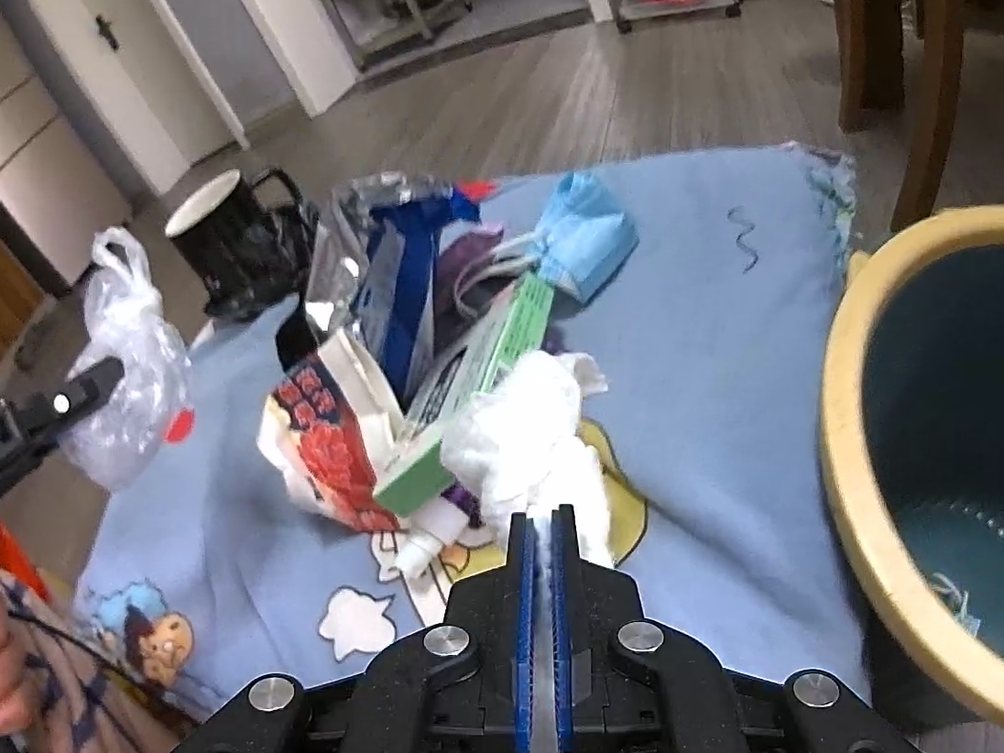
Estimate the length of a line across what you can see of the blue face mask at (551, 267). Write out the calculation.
True size ≈ 5.1 cm
Edges: (521, 236), (584, 302)
Size in the image = √((584 − 521)² + (302 − 236)²) = 91 px
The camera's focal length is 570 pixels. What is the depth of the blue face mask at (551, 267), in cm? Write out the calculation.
Distance from the camera = focal length × true size ÷ size in the image = 570 × 5.1 ÷ 91 = 31.9 cm
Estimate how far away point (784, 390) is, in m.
0.238
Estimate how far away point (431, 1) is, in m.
2.123
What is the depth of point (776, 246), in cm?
28.9
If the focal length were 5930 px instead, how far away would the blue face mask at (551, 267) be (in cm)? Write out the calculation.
Distance from the camera = focal length × true size ÷ size in the image = 5930 × 5.1 ÷ 91 = 332.3 cm
